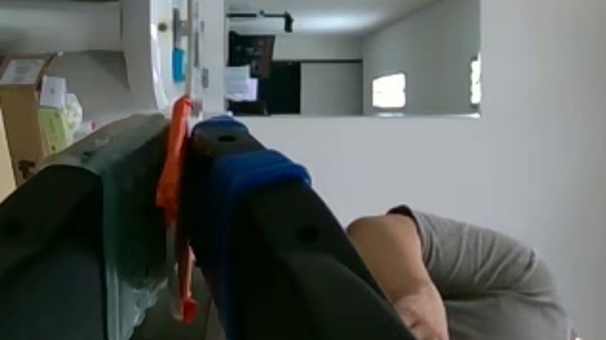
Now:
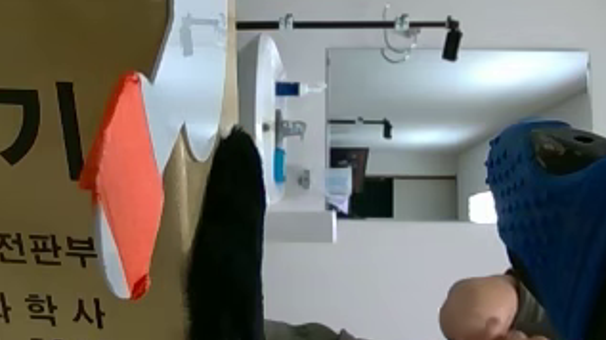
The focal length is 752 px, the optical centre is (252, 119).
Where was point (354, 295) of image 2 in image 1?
hidden
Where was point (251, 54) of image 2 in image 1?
out of view
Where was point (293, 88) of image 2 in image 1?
out of view
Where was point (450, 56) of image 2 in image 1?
out of view
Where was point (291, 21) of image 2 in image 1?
out of view
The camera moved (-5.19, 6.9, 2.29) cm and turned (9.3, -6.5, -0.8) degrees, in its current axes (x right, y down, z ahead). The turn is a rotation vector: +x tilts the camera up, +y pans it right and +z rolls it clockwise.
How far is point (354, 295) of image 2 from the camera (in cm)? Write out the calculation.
Same point in image 1: hidden, so can't triangulate
Depth ~ 250.2 cm
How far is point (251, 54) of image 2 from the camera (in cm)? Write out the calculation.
Same point in image 1: out of view, so can't triangulate
Depth ~ 227.6 cm
